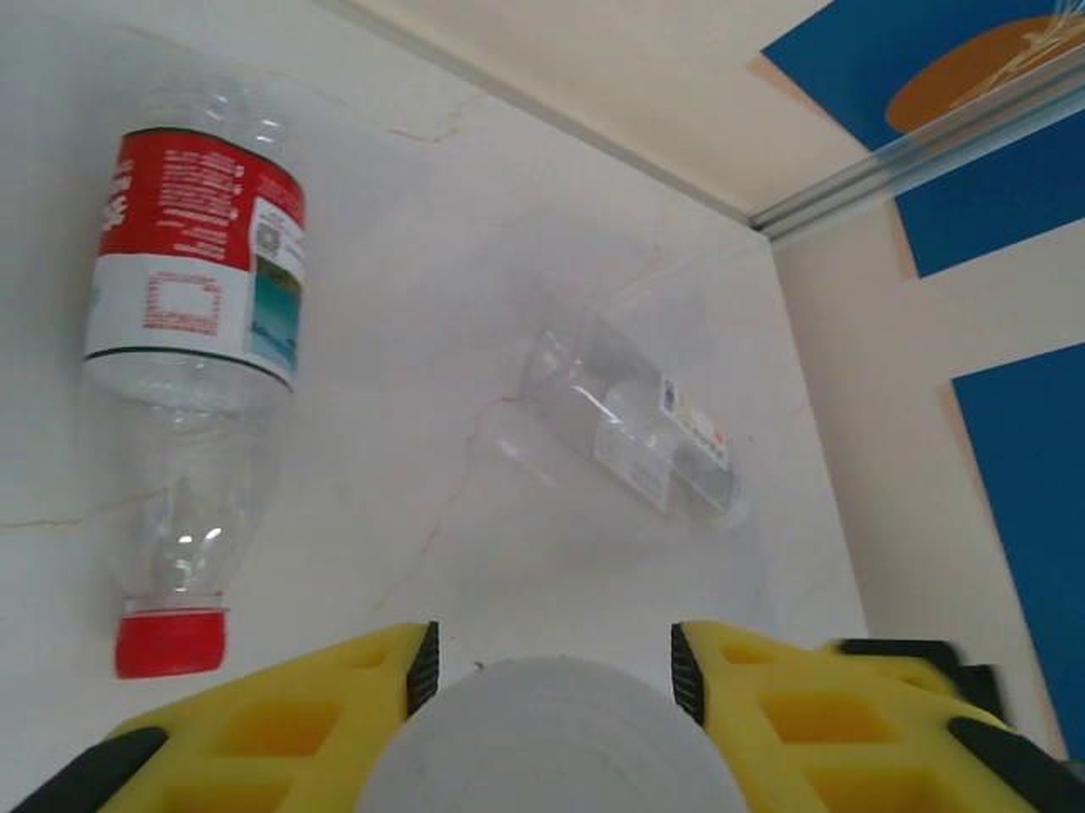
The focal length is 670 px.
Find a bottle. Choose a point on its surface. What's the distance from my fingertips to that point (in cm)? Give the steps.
Where the fingertips would meet: at (554, 653), depth ~ 9.4 cm
Bottle: at (190, 363), depth ~ 22.3 cm
Ahead = object depth - fingertip depth = 22.3 - 9.4 = 12.9 cm
Right of the fingertips ~ -12.1 cm
Down from the fingertips ~ -4.9 cm
Distance = sqrt(ahead**2 + right**2 + down**2) = sqrt(12.9**2 + (-12.1)**2 + (-4.9)**2) = 18.4 cm
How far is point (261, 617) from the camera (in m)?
0.265
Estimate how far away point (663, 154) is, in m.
0.639
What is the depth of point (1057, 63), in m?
0.599
